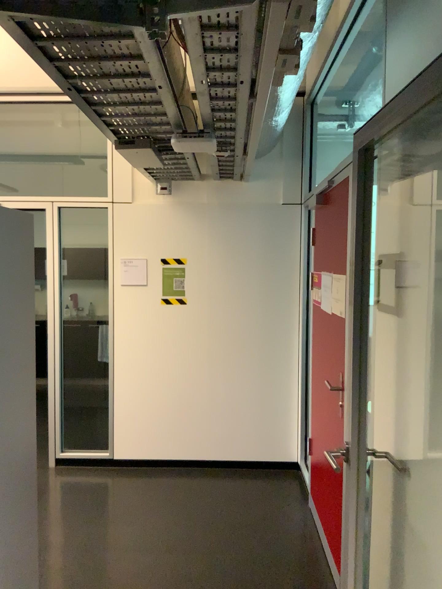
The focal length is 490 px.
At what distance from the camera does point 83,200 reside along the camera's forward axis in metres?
3.81

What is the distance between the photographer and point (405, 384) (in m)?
1.56

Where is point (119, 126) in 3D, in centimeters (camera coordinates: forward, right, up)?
(230, -47, 75)

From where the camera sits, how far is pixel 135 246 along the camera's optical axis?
3.93 m

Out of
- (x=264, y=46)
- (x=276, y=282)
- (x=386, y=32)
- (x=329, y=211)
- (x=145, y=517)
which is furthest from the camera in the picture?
(x=276, y=282)

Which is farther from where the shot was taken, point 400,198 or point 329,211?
point 329,211

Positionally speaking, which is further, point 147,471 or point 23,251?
point 147,471

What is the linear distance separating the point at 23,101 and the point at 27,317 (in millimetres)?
2509

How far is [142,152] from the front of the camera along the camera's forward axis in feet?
9.43

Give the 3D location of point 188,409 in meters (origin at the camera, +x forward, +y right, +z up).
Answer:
(3.98, -0.25, -0.98)

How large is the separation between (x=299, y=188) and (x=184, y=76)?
7.55ft

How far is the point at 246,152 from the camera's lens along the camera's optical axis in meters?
3.02

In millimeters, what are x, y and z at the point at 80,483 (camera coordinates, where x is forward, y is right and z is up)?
(3707, -1046, -1464)

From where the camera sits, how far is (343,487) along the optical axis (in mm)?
1687

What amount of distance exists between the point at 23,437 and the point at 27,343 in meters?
0.42

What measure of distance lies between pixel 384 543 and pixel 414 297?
91 centimetres

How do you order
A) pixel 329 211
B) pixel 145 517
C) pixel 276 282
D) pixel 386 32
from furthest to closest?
pixel 276 282 → pixel 145 517 → pixel 329 211 → pixel 386 32

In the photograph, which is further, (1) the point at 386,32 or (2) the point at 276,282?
(2) the point at 276,282

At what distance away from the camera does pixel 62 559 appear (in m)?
2.75

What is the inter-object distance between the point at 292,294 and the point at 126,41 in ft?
8.85

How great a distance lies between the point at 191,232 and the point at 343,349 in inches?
71.4

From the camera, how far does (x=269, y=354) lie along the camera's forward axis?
395cm

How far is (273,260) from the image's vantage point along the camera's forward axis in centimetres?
391
